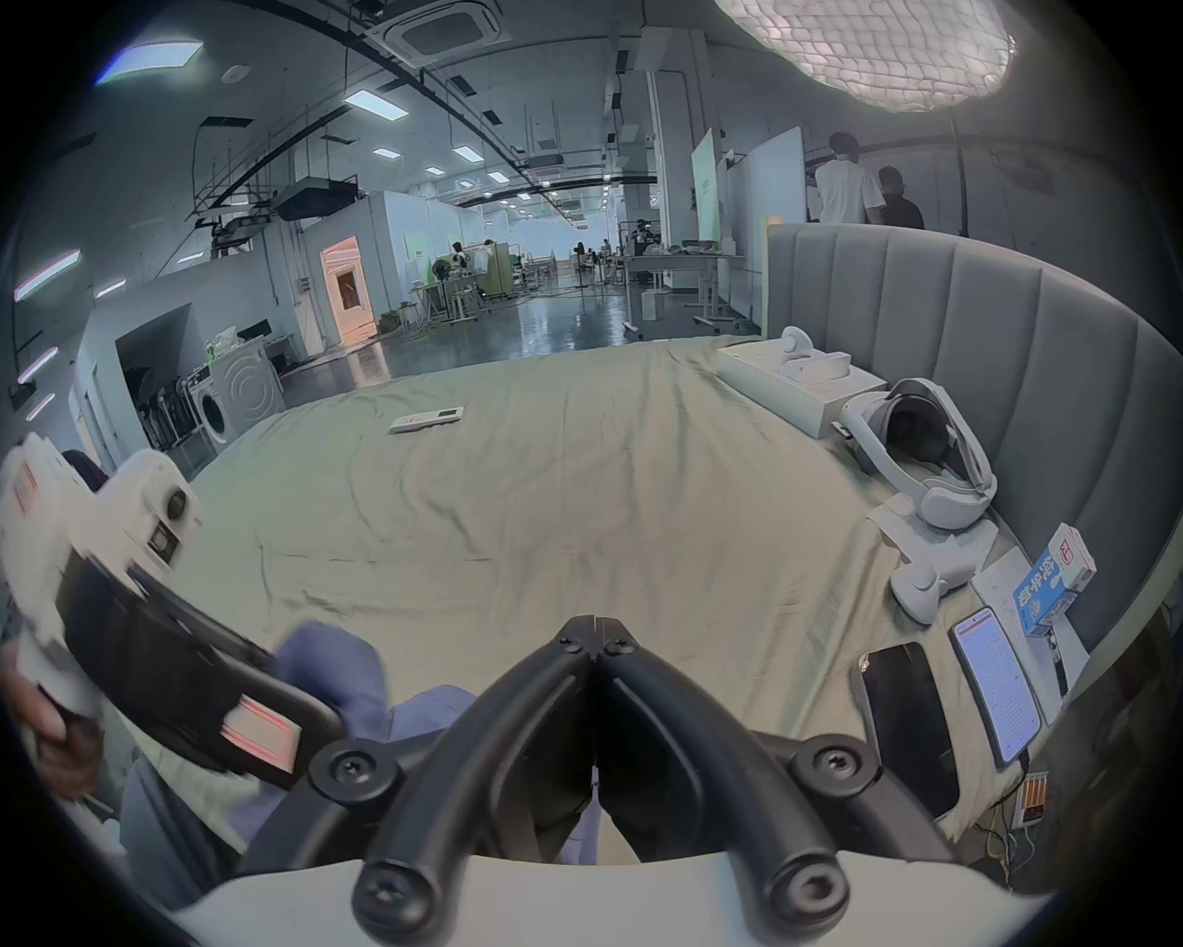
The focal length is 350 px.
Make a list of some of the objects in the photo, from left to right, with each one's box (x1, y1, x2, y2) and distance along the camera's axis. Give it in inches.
white remote control: [389, 407, 463, 433]; 25.7 in
white cardboard box: [717, 339, 887, 438]; 22.8 in
white VR controller: [778, 326, 850, 384]; 19.8 in

